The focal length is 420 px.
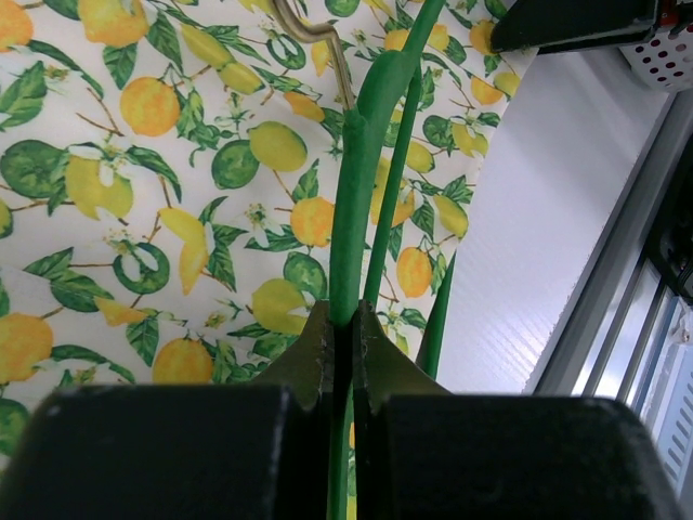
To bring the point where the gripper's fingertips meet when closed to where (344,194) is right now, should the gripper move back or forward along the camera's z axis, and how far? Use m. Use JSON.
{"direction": "back", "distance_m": 0.041}

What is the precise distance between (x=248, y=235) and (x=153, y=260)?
0.034 meters

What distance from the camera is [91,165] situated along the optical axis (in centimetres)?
13.8

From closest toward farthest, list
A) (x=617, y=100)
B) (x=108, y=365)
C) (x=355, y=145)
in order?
1. (x=355, y=145)
2. (x=108, y=365)
3. (x=617, y=100)

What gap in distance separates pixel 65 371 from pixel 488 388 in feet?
0.615

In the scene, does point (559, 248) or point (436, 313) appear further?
point (559, 248)

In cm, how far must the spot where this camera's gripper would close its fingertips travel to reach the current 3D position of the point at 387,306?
4.0

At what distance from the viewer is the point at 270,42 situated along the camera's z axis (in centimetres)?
18.0

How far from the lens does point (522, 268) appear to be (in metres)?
0.248

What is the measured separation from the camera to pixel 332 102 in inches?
7.36

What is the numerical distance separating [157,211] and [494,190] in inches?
7.19

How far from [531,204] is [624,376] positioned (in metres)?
0.122

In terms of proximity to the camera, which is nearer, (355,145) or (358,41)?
(355,145)

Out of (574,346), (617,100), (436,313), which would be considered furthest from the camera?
(617,100)

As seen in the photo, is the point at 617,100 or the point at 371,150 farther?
the point at 617,100

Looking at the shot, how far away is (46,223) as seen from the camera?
0.424ft

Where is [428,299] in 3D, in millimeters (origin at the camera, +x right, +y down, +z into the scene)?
(37, 18, 197)

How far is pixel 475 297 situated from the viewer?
22.6cm

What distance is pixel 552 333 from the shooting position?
0.821ft

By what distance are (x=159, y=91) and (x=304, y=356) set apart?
11.7 centimetres

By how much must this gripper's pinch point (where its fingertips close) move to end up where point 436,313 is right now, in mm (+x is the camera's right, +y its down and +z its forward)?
(44, 7, 52)

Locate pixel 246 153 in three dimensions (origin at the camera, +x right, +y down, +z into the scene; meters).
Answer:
(-0.039, -0.041, 0.163)

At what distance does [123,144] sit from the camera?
14.4 cm

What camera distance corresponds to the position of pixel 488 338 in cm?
22.6

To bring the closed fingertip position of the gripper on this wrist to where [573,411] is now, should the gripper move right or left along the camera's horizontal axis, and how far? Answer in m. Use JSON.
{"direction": "right", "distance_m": 0.020}

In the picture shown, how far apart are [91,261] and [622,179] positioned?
347 mm

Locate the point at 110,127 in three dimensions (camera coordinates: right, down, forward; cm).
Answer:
(-8.1, -4.6, 14.3)
